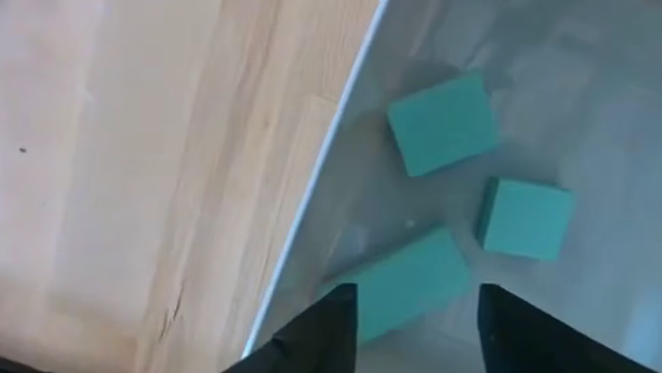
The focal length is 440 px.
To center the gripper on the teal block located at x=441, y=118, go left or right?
right
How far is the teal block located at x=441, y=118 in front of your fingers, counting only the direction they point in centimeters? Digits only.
7.3
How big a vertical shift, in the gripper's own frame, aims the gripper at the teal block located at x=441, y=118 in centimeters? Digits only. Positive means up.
+3.8
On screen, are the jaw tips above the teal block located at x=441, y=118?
no
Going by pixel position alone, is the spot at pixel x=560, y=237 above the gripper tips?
yes
